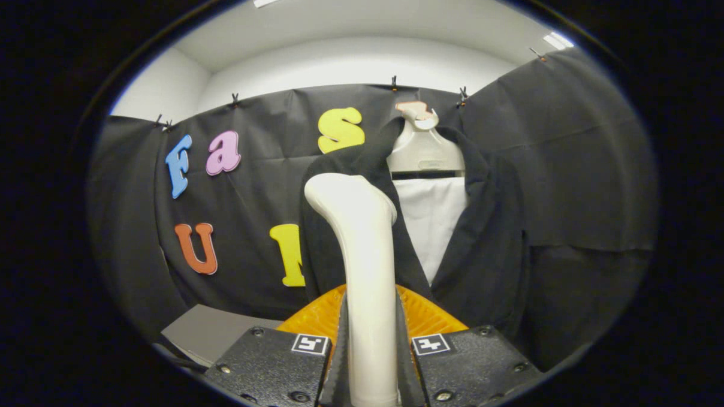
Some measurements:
From the lens, the point at (x=480, y=177) is about 25.7 centimeters away.
In this image, the depth of the point at (x=266, y=156) is roughly 69.3 centimeters.
From the point at (x=310, y=320) to the point at (x=233, y=214) it is 78.5 centimeters.
Going straight from the point at (x=266, y=156) to the point at (x=430, y=109) covers 77.3 centimeters.
The additional distance from the camera to the point at (x=430, y=109), beyond the point at (x=226, y=246), is 10.6 centimeters.
Seen from the camera, the point at (x=233, y=214) lies at a depth of 67.8 centimeters.
Taking depth into account, the point at (x=249, y=193) and the point at (x=226, y=246) are 29.4 centimeters apart.
The distance between the lens and the point at (x=249, y=193) is 68.7 centimeters.
